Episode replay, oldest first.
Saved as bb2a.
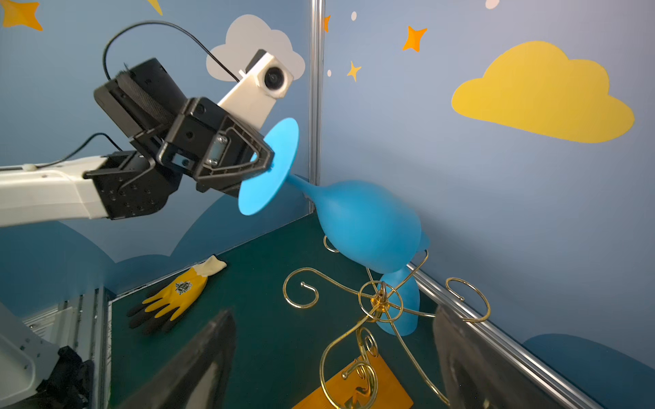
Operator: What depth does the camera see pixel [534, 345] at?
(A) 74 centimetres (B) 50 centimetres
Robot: (B)
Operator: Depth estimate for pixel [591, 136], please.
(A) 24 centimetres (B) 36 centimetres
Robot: (B)
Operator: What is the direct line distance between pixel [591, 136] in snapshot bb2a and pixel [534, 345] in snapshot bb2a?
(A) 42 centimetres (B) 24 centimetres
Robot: (A)
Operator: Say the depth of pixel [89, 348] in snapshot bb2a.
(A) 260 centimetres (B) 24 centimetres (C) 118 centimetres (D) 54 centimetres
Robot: (D)
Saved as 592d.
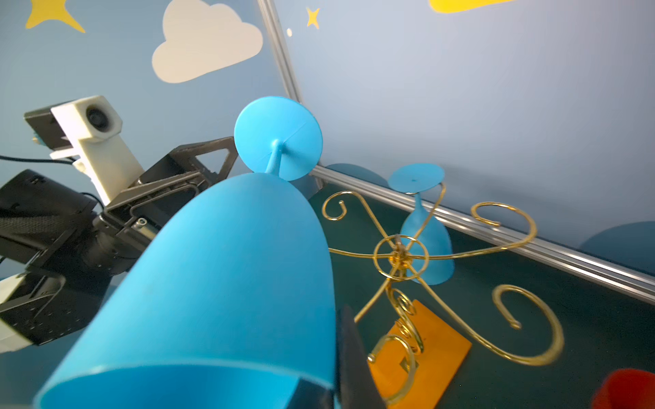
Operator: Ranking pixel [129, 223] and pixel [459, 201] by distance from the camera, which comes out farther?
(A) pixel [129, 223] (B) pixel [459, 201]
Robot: (B)
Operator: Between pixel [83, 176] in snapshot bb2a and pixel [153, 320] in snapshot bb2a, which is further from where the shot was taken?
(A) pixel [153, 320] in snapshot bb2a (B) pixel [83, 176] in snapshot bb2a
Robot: (A)
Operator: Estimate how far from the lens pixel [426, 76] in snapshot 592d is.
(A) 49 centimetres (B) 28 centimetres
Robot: (A)
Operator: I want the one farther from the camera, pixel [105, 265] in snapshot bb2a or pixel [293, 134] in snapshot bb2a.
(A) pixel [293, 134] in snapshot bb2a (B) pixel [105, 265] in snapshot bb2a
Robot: (B)
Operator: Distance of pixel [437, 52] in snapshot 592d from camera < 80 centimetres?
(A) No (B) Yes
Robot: (B)
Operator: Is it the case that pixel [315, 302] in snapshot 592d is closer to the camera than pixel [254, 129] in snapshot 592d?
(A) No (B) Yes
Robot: (B)
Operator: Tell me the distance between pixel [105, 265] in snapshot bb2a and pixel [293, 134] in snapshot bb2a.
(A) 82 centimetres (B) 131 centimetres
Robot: (A)
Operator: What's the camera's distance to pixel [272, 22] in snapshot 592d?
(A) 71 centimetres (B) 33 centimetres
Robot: (A)
